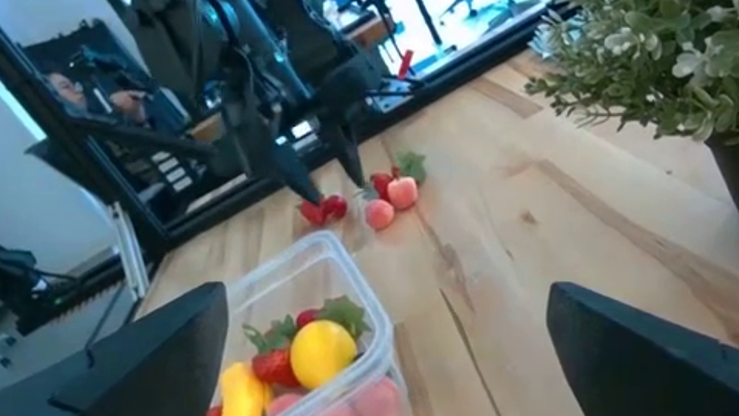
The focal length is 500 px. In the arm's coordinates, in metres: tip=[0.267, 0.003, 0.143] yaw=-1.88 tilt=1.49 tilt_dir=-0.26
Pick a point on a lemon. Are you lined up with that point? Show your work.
Lemon: pixel (320, 351)
Where the gripper would land if lowered vertically: below the picture
Gap right in the picture ≈ -0.101 m
Gap up in the picture ≈ 0.158 m
Picture right, in the arm's axes = (cos(yaw), sin(yaw)) = (cos(-1.88), sin(-1.88)) = (-0.304, -0.953)
Picture up, in the arm's axes = (-sin(yaw), cos(yaw)) = (0.953, -0.304)
Move = gap right · picture right + gap up · picture up = -0.101 · (-0.304, -0.953) + 0.158 · (0.953, -0.304) = (0.181, 0.048) m
Target = tip + move = (0.267, 0.003) + (0.181, 0.048) = (0.448, 0.051) m
Distance to move = √(0.181² + 0.048²) = 0.187 m
Lined up (within 0.02 m)? 0.187 ≥ 0.02, so no
